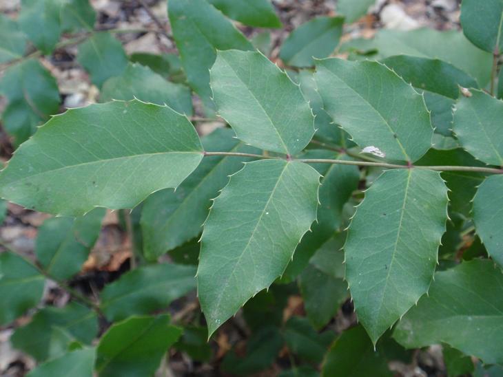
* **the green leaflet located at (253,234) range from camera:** 24.7 cm
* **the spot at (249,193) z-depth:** 25.3 cm
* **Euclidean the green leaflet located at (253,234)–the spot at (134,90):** 10.4 cm
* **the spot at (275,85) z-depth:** 26.6 cm
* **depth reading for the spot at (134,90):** 31.8 cm
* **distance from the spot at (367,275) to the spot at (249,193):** 4.8 cm
